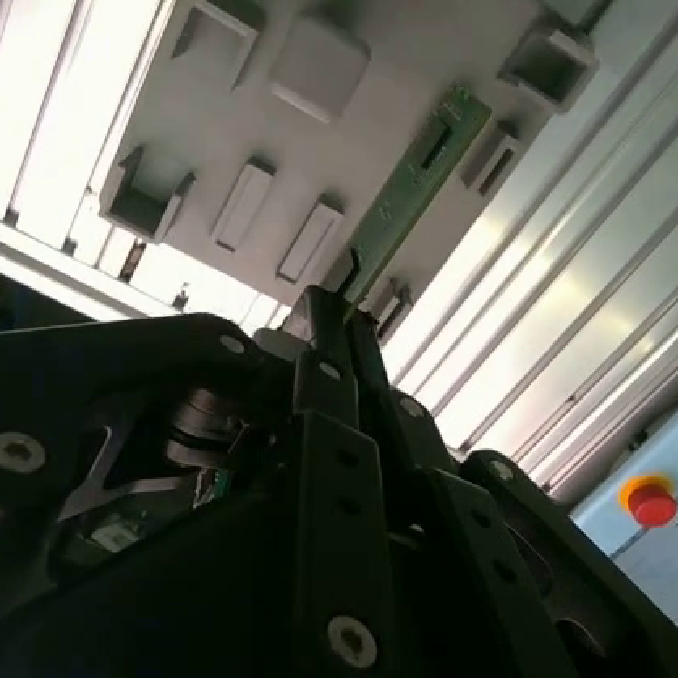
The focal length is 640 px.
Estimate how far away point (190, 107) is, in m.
0.36
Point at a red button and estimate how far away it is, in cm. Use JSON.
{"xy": [652, 505], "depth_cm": 43.2}
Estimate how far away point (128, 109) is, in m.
0.37
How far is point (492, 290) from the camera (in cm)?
42.1
